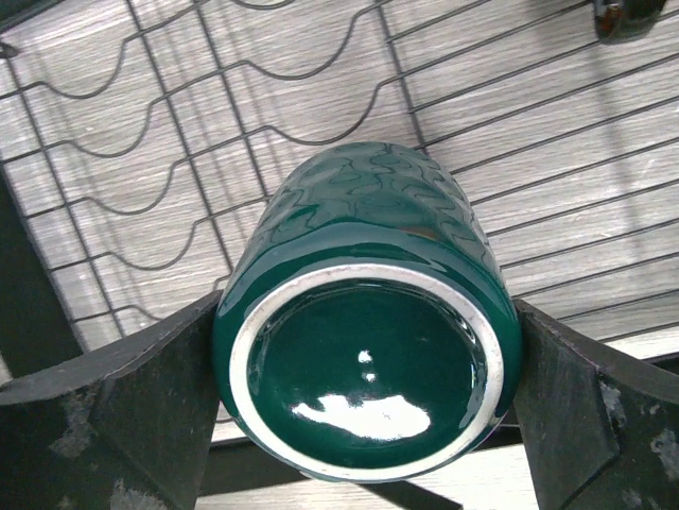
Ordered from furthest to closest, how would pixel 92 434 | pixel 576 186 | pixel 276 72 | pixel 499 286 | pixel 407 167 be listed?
1. pixel 276 72
2. pixel 576 186
3. pixel 407 167
4. pixel 499 286
5. pixel 92 434

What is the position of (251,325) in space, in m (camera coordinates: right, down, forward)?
(-0.020, 0.016, 0.108)

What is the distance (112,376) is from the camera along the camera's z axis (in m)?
0.087

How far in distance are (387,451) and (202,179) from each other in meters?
0.200

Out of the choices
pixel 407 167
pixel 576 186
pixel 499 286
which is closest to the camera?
pixel 499 286

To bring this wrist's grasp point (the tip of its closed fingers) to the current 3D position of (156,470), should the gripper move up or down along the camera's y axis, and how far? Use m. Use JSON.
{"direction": "down", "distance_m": 0.030}

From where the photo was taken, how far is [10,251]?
0.940ft

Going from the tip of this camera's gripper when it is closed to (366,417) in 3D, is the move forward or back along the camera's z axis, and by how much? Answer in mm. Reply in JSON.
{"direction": "back", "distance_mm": 37}

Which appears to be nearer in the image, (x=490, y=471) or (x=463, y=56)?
(x=463, y=56)

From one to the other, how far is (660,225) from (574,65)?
0.297ft

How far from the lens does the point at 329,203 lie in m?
0.119

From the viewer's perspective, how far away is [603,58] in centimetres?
20.3

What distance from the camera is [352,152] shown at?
0.534 ft

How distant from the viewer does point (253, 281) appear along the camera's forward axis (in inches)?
4.23

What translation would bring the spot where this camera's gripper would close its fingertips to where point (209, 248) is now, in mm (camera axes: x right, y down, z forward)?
(-85, -21, 126)

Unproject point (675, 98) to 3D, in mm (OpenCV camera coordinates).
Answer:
(160, -75, 204)

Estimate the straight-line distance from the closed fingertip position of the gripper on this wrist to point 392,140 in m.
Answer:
0.115

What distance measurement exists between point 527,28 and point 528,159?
6.1 centimetres

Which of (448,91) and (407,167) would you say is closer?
(407,167)

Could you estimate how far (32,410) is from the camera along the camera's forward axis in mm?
68

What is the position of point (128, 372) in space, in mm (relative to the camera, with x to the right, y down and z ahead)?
(-41, 23, 92)

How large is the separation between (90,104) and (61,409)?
9.97 inches

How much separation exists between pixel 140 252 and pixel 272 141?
0.110 m

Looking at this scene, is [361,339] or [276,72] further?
[276,72]

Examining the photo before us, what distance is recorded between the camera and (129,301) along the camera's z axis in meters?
0.298

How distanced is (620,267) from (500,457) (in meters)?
0.137

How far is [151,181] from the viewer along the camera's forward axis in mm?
277
